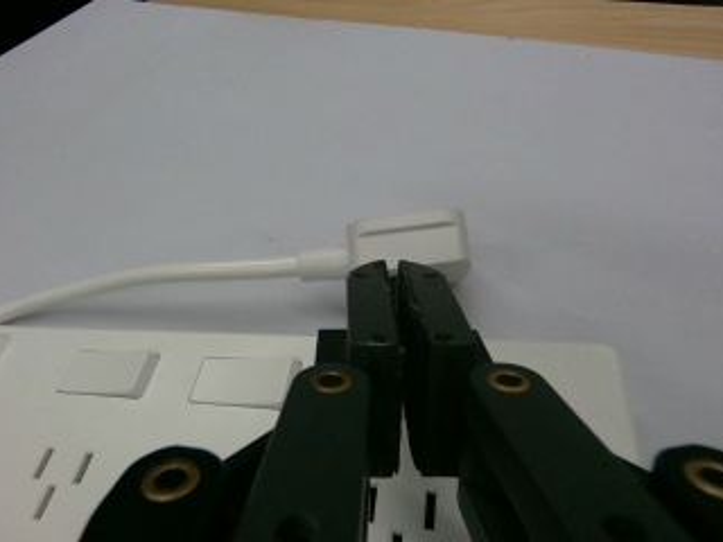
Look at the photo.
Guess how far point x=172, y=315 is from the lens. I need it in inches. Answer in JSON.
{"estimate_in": 7.2}
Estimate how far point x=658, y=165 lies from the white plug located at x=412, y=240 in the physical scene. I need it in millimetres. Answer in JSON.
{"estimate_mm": 113}
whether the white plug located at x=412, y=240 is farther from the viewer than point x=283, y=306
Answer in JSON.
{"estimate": false}
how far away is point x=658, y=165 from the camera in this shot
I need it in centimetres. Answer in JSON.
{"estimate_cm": 18.8}
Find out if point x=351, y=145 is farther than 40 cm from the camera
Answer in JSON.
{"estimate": false}
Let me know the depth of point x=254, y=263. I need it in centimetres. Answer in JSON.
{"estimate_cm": 16.1}
